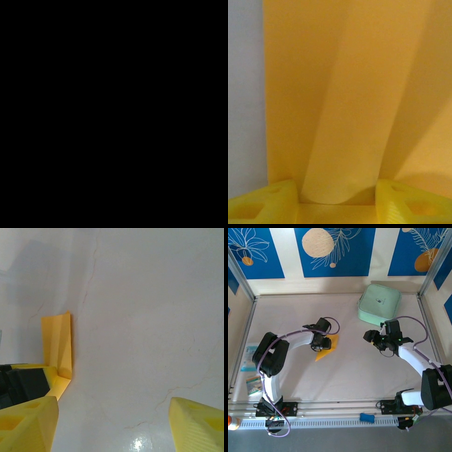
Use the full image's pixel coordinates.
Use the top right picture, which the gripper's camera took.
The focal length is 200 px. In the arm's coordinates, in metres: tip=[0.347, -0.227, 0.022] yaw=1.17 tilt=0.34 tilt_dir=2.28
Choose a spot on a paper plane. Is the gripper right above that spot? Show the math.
Paper plane: pixel (372, 72)
Spot straight below the gripper: (336, 188)
Error right in the picture ~ 0.017 m
Error up in the picture ~ 0.055 m
Picture right, in the arm's axes = (cos(yaw), sin(yaw)) = (cos(1.17), sin(1.17)) = (0.390, 0.921)
Picture up, in the arm's axes = (-sin(yaw), cos(yaw)) = (-0.921, 0.390)
Move = error right * picture right + error up * picture up = 0.017 * (0.390, 0.921) + 0.055 * (-0.921, 0.390) = (-0.044, 0.037) m
Target = tip + move = (0.347, -0.227) + (-0.044, 0.037) = (0.303, -0.190) m
Length of the move = sqrt((-0.044)**2 + 0.037**2) = 0.057 m
Lined up (within 0.02 m)? 0.057 >= 0.02, so no
